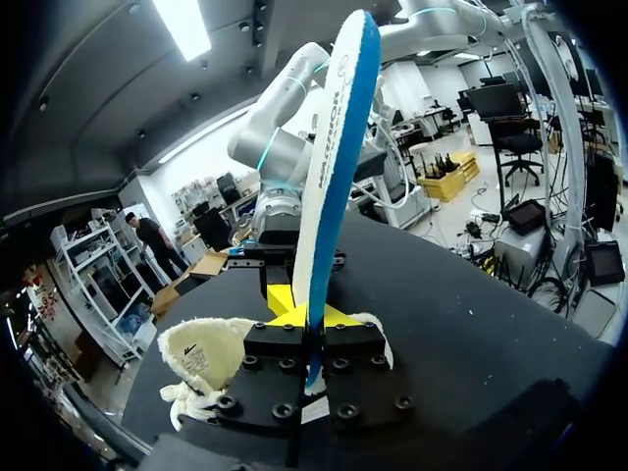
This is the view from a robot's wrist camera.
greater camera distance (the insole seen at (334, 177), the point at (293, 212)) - The point at (293, 212)
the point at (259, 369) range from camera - 2.5 inches
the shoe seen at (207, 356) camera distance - 5.2 inches
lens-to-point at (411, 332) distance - 6.9 inches
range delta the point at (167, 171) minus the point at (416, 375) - 149.2 inches
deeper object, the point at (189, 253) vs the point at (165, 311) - The point at (189, 253)
